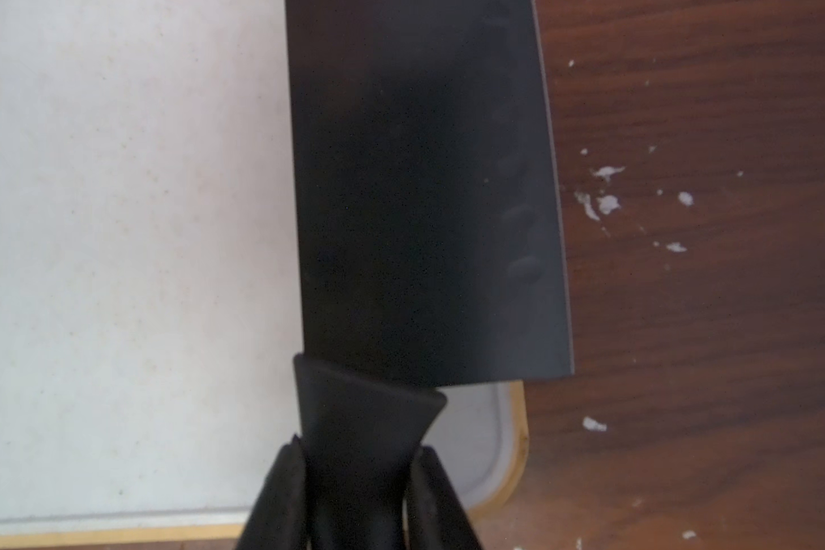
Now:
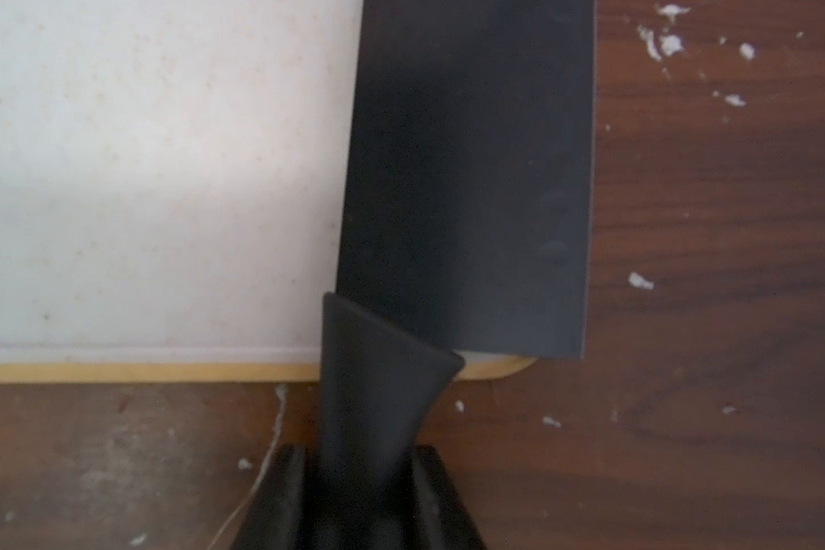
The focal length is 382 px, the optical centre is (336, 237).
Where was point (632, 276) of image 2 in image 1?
[586, 420]
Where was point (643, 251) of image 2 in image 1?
[595, 397]
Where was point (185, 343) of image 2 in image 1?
[221, 506]
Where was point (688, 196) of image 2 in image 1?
[635, 343]
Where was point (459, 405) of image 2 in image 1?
hidden
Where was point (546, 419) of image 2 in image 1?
[516, 549]
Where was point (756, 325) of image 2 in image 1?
[711, 456]
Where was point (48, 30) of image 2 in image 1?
[98, 271]
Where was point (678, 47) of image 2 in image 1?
[615, 205]
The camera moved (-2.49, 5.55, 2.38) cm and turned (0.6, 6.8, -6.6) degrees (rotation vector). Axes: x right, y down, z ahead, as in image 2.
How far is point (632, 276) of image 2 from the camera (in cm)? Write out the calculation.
Same point in image 1: (586, 420)
Lens distortion: small, but non-square pixels can throw off triangulation
Depth by eye ≈ 10.9 cm
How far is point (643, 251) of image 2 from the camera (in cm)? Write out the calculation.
Same point in image 1: (595, 397)
Lens distortion: small, but non-square pixels can throw off triangulation
Depth by eye ≈ 11.0 cm
